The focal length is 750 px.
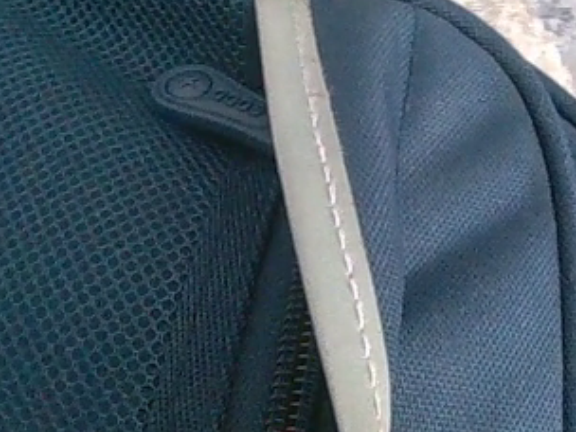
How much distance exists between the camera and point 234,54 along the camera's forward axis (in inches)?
5.21

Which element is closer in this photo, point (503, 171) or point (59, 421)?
point (59, 421)

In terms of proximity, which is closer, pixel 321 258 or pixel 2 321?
pixel 321 258

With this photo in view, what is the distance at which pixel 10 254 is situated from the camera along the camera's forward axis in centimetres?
11.9

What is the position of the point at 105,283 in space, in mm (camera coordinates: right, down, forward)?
(-28, 10, 118)

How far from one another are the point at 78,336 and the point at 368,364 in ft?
0.166

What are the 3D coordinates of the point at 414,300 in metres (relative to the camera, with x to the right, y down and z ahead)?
(0.021, 0.014, 0.123)

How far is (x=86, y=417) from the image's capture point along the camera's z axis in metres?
0.110

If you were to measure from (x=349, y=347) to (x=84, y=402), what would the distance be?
47 millimetres

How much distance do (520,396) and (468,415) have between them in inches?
0.50

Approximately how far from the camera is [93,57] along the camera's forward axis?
5.28 inches

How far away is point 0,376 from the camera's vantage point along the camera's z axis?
0.112 meters

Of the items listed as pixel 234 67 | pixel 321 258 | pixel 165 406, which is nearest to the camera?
pixel 321 258

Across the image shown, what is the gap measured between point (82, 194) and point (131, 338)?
0.025 m

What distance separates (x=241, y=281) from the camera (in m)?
0.117

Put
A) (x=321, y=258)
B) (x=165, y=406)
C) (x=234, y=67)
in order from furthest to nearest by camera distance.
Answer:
1. (x=234, y=67)
2. (x=165, y=406)
3. (x=321, y=258)

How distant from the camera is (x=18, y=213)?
0.122m

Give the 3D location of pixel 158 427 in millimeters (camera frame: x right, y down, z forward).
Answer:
(-19, 31, 110)

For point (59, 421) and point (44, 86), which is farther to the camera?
point (44, 86)

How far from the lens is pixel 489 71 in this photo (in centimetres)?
15.2

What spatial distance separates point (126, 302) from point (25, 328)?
0.015 meters

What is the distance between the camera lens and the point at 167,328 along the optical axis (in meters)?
0.115

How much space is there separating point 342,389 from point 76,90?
0.249 ft
